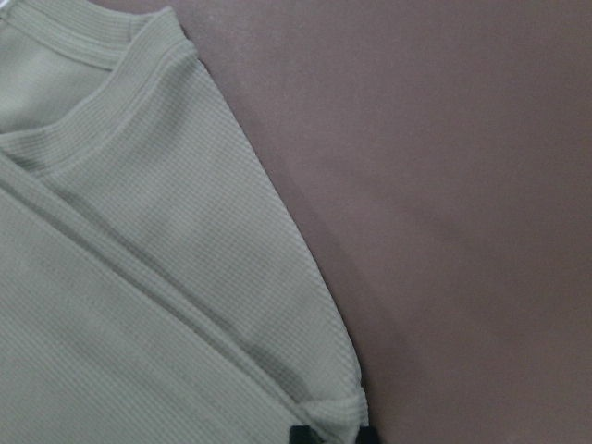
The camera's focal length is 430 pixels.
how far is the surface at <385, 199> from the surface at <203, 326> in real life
88 mm
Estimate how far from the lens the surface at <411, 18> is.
175 mm
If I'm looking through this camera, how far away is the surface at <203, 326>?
170 mm
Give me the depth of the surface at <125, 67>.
185 mm
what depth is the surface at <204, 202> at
176 mm
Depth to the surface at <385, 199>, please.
170 mm
